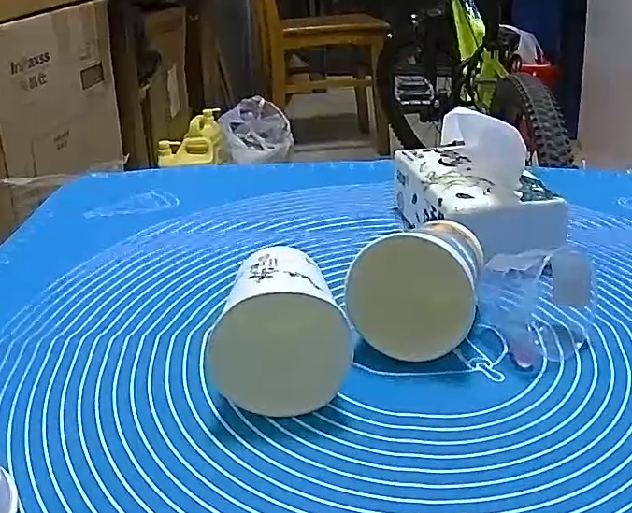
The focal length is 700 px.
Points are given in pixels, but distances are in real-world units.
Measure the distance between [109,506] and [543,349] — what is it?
9.63 inches

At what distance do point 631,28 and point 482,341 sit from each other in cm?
148.5

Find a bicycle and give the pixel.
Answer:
(466, 35)

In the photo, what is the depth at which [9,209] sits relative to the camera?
1.053 meters

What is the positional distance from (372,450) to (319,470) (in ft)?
0.089

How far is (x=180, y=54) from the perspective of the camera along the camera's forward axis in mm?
1812

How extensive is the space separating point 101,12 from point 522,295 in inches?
44.43

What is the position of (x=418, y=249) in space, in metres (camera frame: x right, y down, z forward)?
(0.051, -0.004, 0.351)

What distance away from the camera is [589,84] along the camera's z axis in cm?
192.7

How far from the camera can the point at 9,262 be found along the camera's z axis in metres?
0.527

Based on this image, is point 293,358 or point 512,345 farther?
point 512,345

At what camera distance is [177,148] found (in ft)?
5.470

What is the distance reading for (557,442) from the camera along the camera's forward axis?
30.8cm

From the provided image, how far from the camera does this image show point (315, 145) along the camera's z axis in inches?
91.59

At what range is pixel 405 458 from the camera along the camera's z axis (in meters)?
0.303

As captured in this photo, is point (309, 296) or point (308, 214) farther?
point (308, 214)

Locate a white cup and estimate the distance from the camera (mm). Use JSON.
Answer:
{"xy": [280, 334], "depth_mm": 316}

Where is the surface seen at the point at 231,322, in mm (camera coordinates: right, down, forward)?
(-38, 29, 313)

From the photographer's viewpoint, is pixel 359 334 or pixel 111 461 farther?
pixel 359 334
